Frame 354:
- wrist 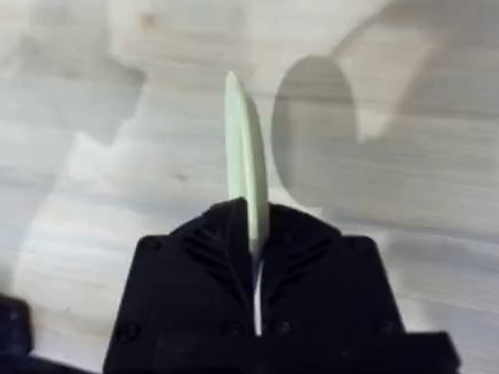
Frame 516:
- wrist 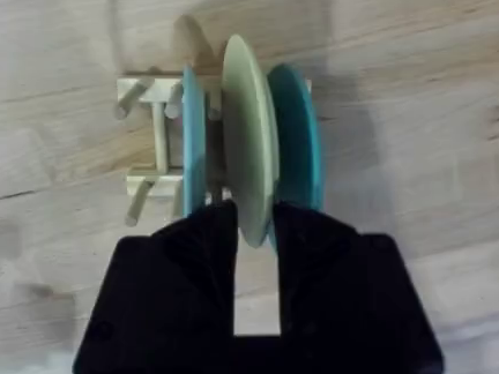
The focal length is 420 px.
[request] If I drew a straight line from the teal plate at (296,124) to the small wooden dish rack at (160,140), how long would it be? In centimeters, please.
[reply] About 12.0 centimetres
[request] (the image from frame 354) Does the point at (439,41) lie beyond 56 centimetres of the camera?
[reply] No
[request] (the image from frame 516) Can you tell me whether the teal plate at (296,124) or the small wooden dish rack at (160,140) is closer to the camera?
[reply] The teal plate
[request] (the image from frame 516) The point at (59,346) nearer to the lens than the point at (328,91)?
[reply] No
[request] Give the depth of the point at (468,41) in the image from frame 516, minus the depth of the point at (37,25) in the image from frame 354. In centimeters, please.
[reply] -7.8 centimetres
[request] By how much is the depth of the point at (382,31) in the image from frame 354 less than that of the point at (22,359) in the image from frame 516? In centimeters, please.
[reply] 7.7 centimetres
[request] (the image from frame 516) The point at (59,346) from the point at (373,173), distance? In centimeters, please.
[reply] About 30.1 centimetres
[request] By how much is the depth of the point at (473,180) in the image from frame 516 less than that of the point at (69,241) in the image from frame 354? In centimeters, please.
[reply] 9.7 centimetres
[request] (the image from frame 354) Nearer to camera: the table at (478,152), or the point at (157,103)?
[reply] The table at (478,152)
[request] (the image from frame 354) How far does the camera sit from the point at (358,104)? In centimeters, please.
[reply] About 31.2 centimetres
